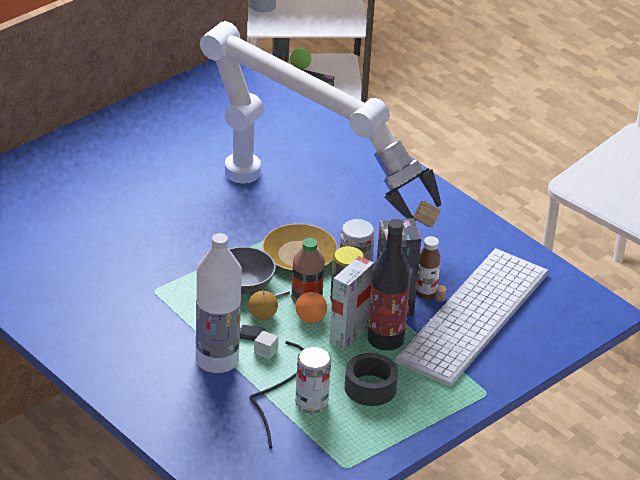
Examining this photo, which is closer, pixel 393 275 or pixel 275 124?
pixel 393 275

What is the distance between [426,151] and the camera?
6.28m

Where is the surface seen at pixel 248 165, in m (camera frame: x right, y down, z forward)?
(-0.160, -0.166, 4.759)

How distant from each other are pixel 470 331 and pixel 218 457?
2.058 feet

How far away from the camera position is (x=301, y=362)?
412.8cm

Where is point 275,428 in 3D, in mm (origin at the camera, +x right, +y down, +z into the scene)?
(-87, 368, 4159)

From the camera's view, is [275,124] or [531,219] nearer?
[275,124]

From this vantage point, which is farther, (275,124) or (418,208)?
(275,124)

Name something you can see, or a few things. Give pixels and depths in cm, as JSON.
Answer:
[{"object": "cube", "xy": [426, 213], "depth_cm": 452.6}, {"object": "plate", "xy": [291, 243], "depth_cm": 460.2}]

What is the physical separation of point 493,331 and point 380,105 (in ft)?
1.78

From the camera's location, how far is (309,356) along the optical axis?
4.14 m

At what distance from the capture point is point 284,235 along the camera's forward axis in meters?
4.61

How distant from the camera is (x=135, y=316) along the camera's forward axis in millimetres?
4399

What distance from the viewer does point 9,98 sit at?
4.74 m

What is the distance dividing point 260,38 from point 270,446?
9.160ft

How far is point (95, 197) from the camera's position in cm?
470.6

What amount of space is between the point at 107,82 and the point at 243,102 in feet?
1.43

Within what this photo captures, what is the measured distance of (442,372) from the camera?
4284 mm
